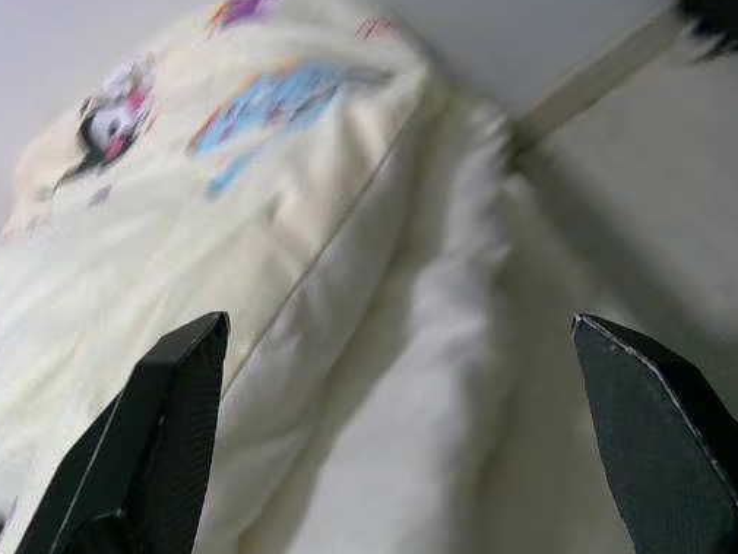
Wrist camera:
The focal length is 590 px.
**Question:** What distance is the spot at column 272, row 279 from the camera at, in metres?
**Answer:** 0.215 metres or so.

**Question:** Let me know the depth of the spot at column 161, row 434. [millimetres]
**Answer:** It's about 77 millimetres away.

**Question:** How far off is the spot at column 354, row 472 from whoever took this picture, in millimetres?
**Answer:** 189 millimetres, roughly.

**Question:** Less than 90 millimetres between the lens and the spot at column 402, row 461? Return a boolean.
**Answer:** false

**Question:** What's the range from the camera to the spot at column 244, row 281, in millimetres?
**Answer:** 215 millimetres.

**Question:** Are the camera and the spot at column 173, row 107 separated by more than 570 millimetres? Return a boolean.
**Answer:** true

